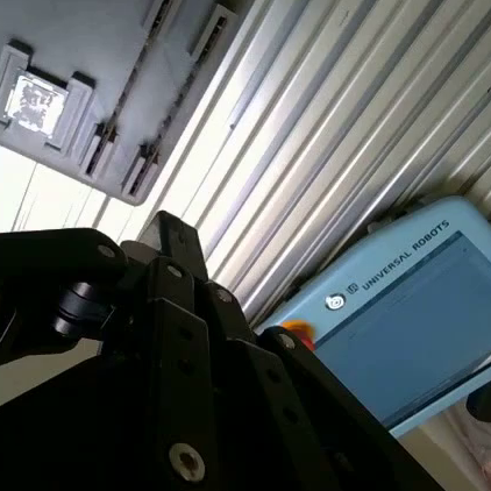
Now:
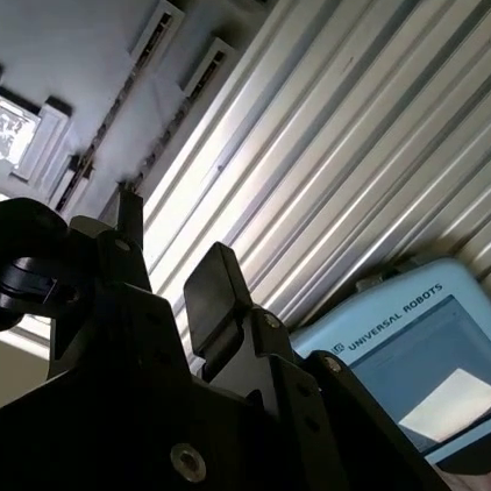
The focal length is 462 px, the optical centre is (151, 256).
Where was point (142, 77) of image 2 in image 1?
[154, 46]
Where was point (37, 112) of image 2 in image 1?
[65, 86]
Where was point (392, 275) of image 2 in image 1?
[400, 216]
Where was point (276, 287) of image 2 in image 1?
[292, 236]
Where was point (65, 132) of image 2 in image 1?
[90, 102]
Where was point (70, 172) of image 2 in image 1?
[96, 138]
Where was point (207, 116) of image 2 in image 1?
[217, 79]
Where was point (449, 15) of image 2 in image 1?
out of view
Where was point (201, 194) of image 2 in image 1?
[216, 152]
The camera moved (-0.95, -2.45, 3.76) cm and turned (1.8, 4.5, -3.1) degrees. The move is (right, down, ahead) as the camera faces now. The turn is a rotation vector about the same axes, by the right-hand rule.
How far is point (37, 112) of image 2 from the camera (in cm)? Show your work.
Match in image 1: (65, 86)
Lens distortion: small
Corrected for the turn = (65, 86) rotated by (-1.8, -4.5, 3.1) degrees = (37, 94)
Shift in y = 94 − 112 = -18 px
Pixels from centre = 94 − 256 = -162 px
Depth = (focal length × move down − pixels from centre × move ahead) / shift = (462 × (-2.45) − (-162) × 3.76) / (-18) = (-1131.9 − (-609.12)) / (-18) = -522.78 / (-18) = 29.0 cm
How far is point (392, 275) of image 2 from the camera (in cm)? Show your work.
Match in image 1: (400, 216)
Lens distortion: small
Corrected for the turn = (400, 216) rotated by (-1.8, -4.5, 3.1) degrees = (356, 244)
Shift in x = 356 − 392 = -36 px
Pixels from centre = 356 − 151 = 205 px
Depth = (focal length × move right − pixels from centre × move ahead) / shift = (462 × (-0.95) − 205 × 3.76) / (-36) = (-438.9 − 770.8) / (-36) = -1209.7 / (-36) = 33.6 cm
